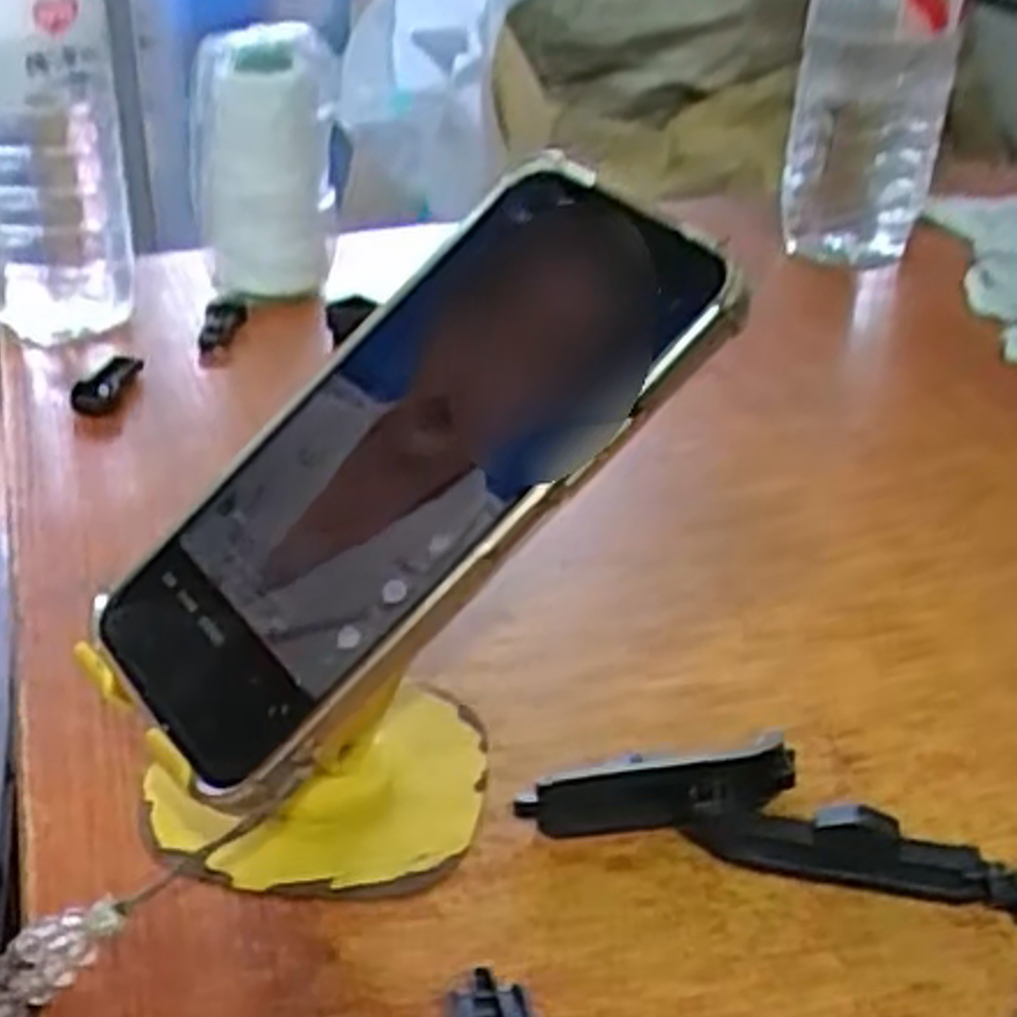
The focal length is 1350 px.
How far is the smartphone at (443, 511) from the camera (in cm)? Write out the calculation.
Opposite edges: (664, 218), (158, 733)
Real size across the view ≈ 17.2 cm
Size in pixels = √((664 - 158)² + (733 - 218)²) = 722 px
Depth = focal length · real size / size in pixels = 1350 · 17.2 / 722 = 32.2 cm
